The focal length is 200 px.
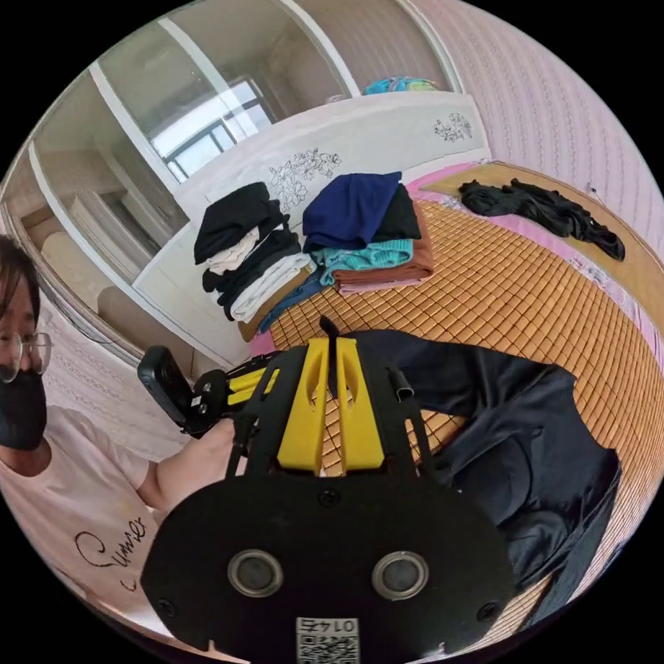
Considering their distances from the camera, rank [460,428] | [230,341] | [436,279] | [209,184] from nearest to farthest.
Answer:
1. [460,428]
2. [436,279]
3. [209,184]
4. [230,341]

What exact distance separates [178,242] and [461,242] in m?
1.241

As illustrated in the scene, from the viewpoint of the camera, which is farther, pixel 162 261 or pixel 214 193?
pixel 162 261

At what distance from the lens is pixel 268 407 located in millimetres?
74

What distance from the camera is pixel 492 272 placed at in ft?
1.421

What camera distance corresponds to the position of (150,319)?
1369mm

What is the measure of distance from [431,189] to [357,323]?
88.6cm

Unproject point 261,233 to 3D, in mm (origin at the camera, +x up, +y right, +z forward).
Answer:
(273, -194, 504)

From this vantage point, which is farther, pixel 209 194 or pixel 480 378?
pixel 209 194

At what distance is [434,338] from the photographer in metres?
0.412

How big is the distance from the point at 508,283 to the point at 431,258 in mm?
222

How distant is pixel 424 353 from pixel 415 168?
1075mm

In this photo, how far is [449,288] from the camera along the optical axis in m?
0.465

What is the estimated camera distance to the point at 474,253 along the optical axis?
19.48 inches

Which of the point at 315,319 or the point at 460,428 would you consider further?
the point at 315,319

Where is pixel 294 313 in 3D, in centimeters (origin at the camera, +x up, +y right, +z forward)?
(6.1, -12.5, 65.7)

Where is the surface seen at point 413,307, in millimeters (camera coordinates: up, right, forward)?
(63, 205, 481)

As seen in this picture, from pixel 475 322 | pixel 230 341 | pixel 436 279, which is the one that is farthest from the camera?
pixel 230 341

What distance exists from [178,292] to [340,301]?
0.979 m

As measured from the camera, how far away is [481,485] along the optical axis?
207mm

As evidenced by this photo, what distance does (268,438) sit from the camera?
63mm

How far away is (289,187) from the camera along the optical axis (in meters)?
0.732

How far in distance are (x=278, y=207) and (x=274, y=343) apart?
411mm
